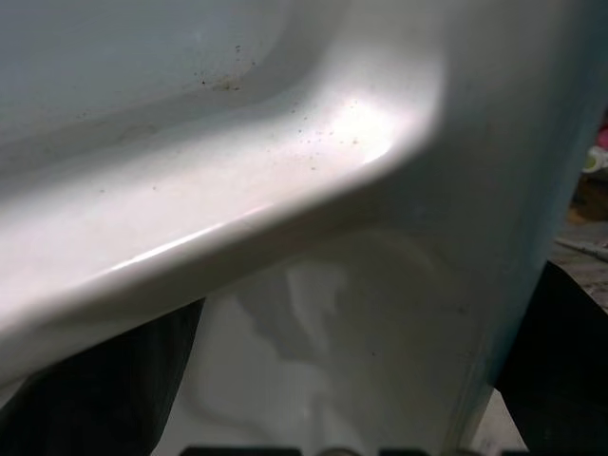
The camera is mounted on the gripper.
Please report the distance between the lens and the point at [5, 314]. (in inches) Reply in plain English.
The depth is 2.8 inches.
How far does the point at [579, 81] lie from the point of view of this shot (inches)? Reply in plain English.
I'd say 3.2 inches.
Does the point at [504, 153] lie beyond 6 inches of the camera?
No
How far off is the point at [542, 91] from whoever took this picture (inches)? Reply in plain English.
It's 3.3 inches away.
Check whether the distance from the camera to the point at [458, 73] exceeds 2 inches.
Yes
How far back from the lens is the point at [38, 350] (inches)? Reply in plain English.
Roughly 3.1 inches.
Distance of the point at [122, 306] from camera < 5 inches?
Yes
Calculate the distance from the point at [38, 350] to the point at [542, 91]. (in inches) Reply in plain English.
Roughly 4.7 inches.
